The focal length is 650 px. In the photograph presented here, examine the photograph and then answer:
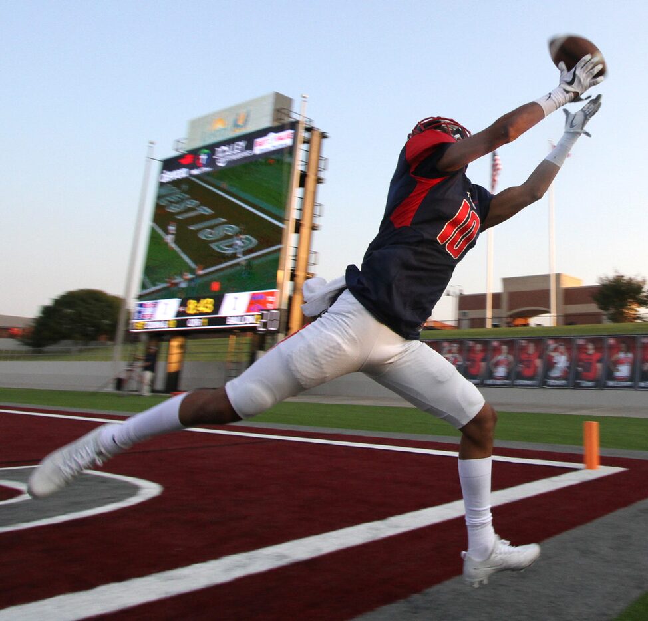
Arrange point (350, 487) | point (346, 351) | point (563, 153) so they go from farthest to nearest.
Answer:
point (350, 487) > point (563, 153) > point (346, 351)

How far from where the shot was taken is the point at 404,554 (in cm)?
300

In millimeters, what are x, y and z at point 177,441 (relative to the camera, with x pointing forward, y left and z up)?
(7508, 1689, -1520)

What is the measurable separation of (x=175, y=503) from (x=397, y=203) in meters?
2.48

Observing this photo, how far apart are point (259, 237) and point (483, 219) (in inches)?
782

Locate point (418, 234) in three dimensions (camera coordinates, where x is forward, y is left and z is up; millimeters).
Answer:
(2666, -387, 313)

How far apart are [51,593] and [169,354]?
24.0m

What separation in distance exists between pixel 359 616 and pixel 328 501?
6.46ft

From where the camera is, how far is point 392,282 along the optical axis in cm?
261

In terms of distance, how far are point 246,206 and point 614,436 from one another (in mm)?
16095

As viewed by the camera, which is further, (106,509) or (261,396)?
(106,509)

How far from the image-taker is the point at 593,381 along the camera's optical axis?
64.3ft

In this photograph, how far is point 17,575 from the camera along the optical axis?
2.60 meters

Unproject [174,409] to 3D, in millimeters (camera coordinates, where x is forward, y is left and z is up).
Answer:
(2730, 628, -418)

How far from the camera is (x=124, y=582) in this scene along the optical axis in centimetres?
254

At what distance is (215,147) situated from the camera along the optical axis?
82.8 ft

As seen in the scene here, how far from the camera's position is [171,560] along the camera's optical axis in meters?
2.86

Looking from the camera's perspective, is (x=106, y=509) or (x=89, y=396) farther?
(x=89, y=396)

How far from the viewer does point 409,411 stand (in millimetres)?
16094

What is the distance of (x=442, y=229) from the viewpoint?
8.90ft

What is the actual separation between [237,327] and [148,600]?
788 inches

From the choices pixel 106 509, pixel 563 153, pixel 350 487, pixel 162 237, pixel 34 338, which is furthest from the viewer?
pixel 34 338
